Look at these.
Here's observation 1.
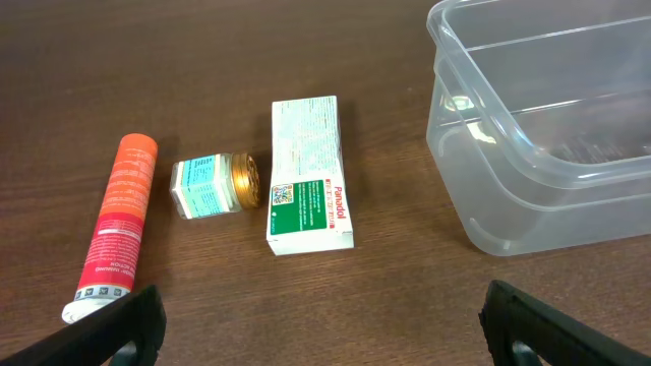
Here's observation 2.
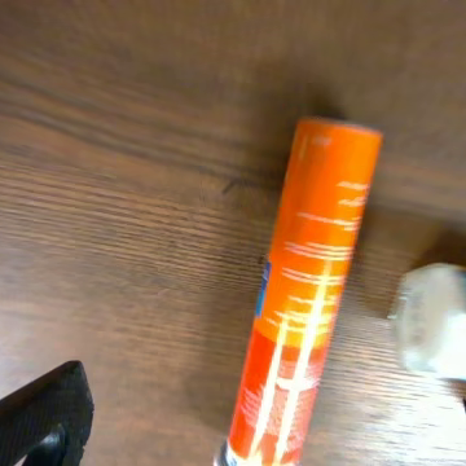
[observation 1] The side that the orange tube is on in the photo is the left.
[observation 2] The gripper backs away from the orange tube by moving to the left.
